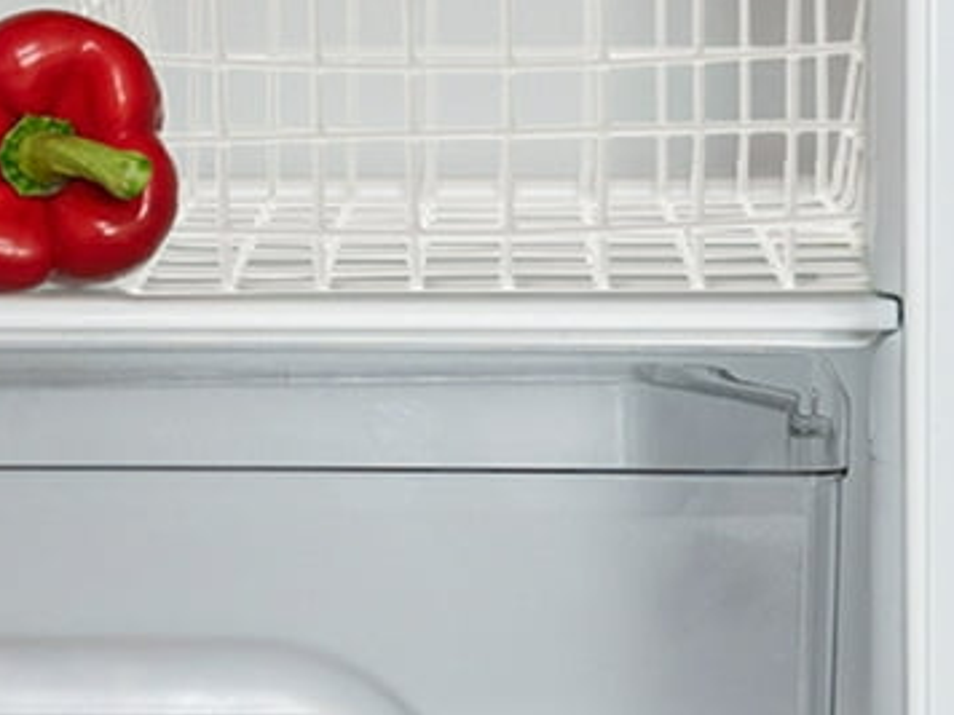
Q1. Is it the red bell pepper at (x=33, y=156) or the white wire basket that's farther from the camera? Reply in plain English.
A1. I'd go with the white wire basket.

